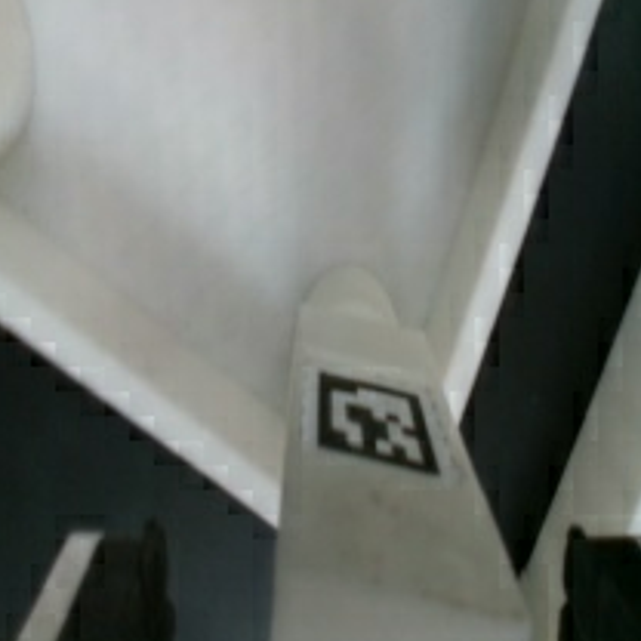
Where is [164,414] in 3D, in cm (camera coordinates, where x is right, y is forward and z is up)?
(-3.9, 12.3, -1.3)

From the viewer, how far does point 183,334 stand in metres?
0.148

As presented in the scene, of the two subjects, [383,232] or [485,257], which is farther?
[383,232]

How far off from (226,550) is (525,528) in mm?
99

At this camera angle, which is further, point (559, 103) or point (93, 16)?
point (93, 16)

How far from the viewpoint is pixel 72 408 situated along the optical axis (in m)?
0.154

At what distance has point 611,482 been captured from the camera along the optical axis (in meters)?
0.139

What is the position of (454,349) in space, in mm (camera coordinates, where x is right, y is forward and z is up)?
(34, 122, -4)

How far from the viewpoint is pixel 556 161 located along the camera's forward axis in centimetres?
14.2

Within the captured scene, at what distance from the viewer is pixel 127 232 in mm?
143

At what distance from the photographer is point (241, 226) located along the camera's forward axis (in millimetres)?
143

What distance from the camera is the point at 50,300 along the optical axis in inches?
4.88

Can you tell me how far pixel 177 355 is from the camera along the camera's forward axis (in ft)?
0.463

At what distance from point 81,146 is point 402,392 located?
101 mm

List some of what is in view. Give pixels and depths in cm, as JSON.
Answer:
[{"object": "tagged leg", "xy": [377, 436], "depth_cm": 8.2}, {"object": "slab", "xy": [260, 127], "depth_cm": 13.8}]

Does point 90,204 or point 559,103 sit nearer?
point 559,103

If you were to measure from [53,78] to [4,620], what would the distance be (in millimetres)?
104

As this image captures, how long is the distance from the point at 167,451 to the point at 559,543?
125 mm
